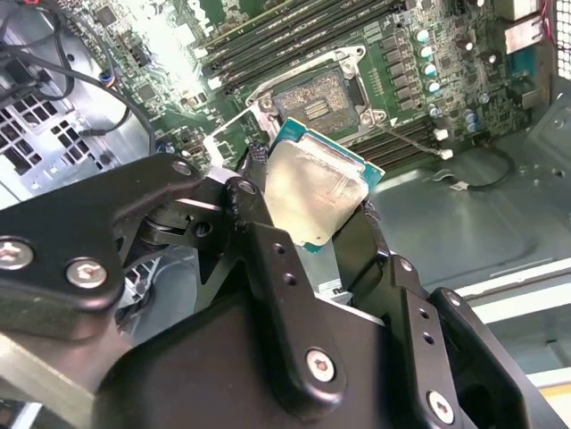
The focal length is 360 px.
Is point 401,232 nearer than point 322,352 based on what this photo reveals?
No

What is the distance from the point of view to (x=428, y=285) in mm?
231

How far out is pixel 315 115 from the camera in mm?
297

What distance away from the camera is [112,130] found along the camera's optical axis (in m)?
0.325

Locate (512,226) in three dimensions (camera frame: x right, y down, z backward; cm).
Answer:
(15.5, 0.9, -23.8)

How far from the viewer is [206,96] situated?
0.292m

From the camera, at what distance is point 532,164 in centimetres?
25.8

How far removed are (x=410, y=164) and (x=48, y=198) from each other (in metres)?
0.303

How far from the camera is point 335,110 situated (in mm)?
293

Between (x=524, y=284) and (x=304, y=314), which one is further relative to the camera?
(x=524, y=284)

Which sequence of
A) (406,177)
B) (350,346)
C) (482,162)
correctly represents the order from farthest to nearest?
1. (406,177)
2. (482,162)
3. (350,346)

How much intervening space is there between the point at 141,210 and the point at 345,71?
0.232 meters

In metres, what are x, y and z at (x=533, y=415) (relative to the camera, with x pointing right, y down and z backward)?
(0.056, 0.045, -0.078)

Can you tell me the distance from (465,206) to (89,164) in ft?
1.061

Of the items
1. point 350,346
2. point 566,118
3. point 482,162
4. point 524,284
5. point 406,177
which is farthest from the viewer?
point 406,177

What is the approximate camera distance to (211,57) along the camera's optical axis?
10.51 inches

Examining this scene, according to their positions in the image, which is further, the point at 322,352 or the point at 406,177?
the point at 406,177

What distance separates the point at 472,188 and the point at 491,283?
0.101 meters

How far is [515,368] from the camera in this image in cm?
9.1

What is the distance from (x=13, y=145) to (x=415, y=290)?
0.951ft

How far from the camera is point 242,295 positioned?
78 mm

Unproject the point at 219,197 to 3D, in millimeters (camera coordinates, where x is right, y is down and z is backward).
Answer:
(-20, -5, -112)

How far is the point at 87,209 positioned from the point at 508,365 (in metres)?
0.108
